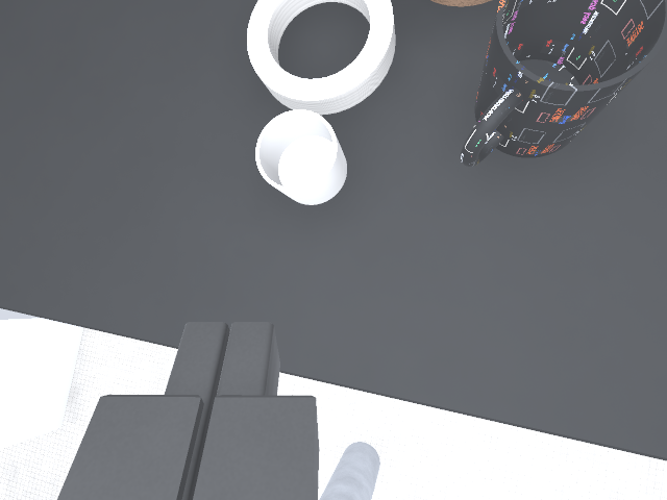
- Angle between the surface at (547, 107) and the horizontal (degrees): 90
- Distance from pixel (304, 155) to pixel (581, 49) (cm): 19.0
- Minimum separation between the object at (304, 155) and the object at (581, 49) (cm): 7.5
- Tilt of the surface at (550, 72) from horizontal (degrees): 0
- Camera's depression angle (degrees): 77
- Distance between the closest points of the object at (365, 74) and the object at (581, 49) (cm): 6.6
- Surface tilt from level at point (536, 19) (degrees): 89
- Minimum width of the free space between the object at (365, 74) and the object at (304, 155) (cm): 1.7
